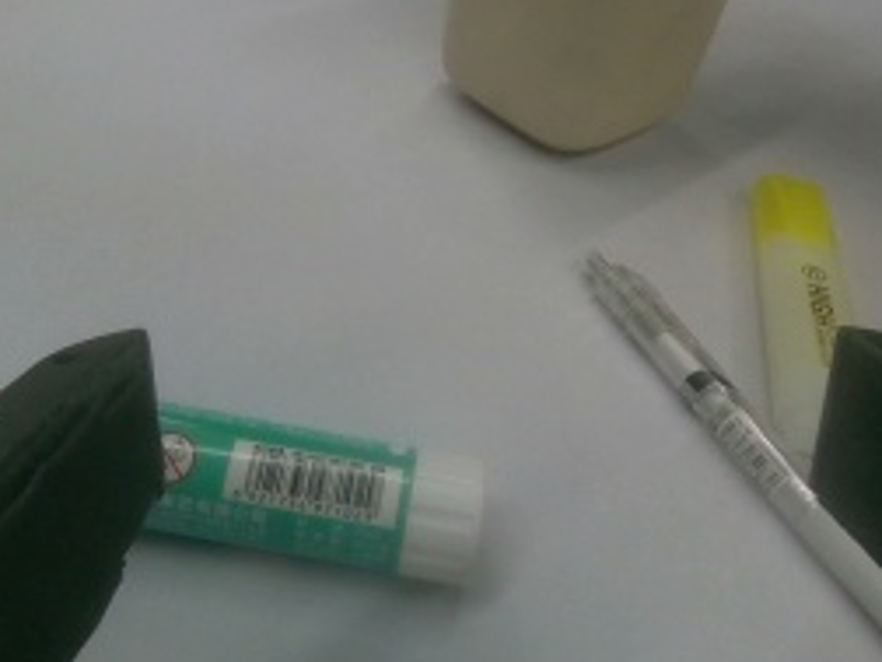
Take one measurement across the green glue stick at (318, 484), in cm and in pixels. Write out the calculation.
Real size ≈ 2.3 cm
Endpoints: (306, 557), (327, 436)
Size in pixels = sqrt((327 - 306)^2 + (557 - 436)^2) = 123 px
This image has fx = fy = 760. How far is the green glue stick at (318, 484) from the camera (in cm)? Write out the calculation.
Distance from the camera = focal length * real size / size in pixels = 760 * 2.3 / 123 = 14.2 cm
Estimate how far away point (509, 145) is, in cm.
28.7
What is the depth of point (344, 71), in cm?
31.3
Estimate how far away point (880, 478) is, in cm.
8.1
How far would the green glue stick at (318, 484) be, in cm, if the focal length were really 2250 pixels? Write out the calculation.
Distance from the camera = focal length * real size / size in pixels = 2250 * 2.3 / 123 = 42.1 cm
